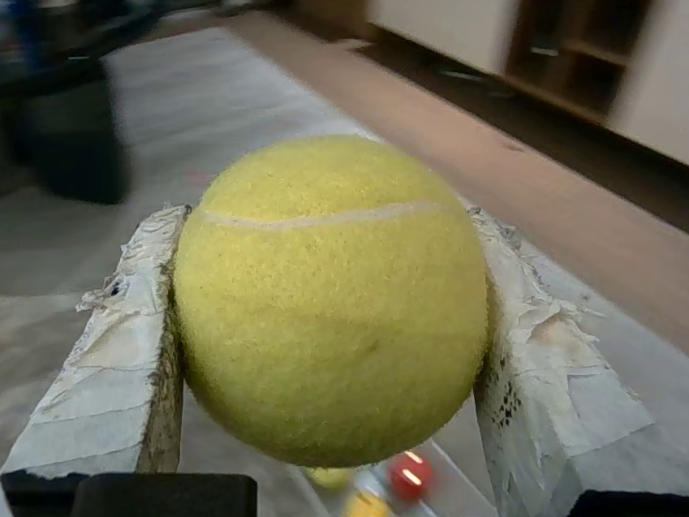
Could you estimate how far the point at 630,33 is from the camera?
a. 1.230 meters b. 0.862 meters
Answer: a.
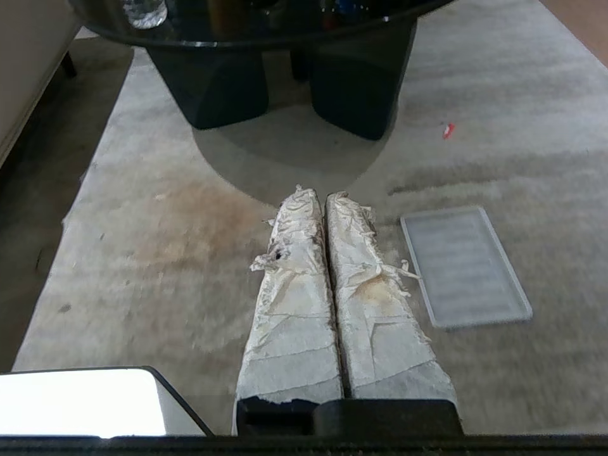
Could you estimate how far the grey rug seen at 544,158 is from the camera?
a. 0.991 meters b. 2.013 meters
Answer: a.
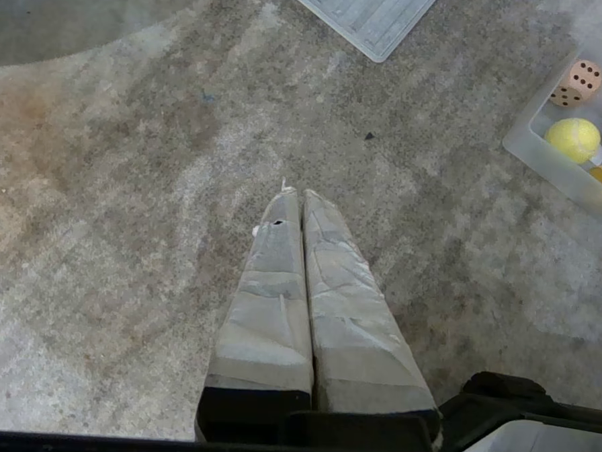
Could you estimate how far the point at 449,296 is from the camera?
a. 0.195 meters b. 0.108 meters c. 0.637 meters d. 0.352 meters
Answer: c.
